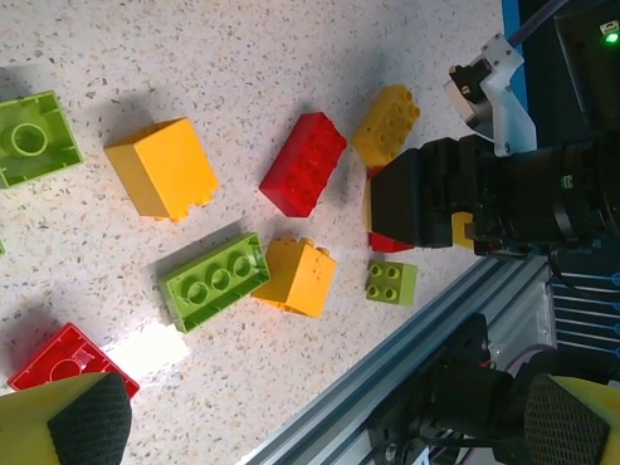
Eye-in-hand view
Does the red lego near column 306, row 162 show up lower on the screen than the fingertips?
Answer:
No.
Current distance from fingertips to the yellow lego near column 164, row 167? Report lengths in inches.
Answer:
Something like 6.4 inches.
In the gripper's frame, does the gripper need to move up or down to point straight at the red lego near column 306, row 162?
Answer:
The gripper should go down.
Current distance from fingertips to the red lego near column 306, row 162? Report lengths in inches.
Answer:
Something like 8.9 inches.
